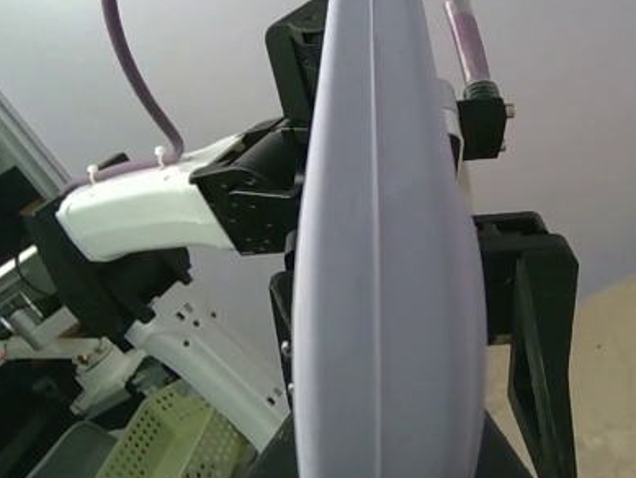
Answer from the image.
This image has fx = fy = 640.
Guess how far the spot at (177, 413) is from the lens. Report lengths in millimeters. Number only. 1139
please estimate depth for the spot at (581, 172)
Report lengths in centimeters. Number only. 74.5
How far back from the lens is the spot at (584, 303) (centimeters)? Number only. 75.6
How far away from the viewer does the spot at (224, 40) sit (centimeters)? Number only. 74.9
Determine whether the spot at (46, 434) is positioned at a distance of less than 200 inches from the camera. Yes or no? Yes.
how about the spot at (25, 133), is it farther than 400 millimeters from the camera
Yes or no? Yes.
